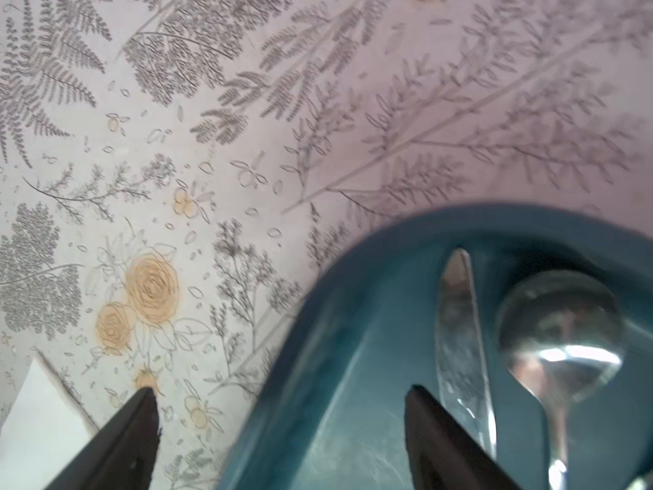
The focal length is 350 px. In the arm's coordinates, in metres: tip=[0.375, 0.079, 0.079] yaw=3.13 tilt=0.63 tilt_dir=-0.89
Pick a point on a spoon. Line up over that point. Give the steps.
Spoon: at (560, 323)
Going straight down, the gripper lands at: (337, 335)
Gap right in the picture ~ 0.076 m
Gap up in the picture ~ 0.018 m
Picture right, in the arm's axes = (cos(yaw), sin(yaw)) = (cos(3.13), sin(3.13)) = (-1.000, 0.012)
Picture up, in the arm's axes = (-sin(yaw), cos(yaw)) = (-0.012, -1.000)
Move = gap right * picture right + gap up * picture up = 0.076 * (-1.000, 0.012) + 0.018 * (-0.012, -1.000) = (-0.076, -0.017) m
Target = tip + move = (0.375, 0.079) + (-0.076, -0.017) = (0.299, 0.062) m
Length of the move = sqrt((-0.076)**2 + (-0.017)**2) = 0.078 m
Lined up already (within 0.02 m)? 0.078 >= 0.02, so no
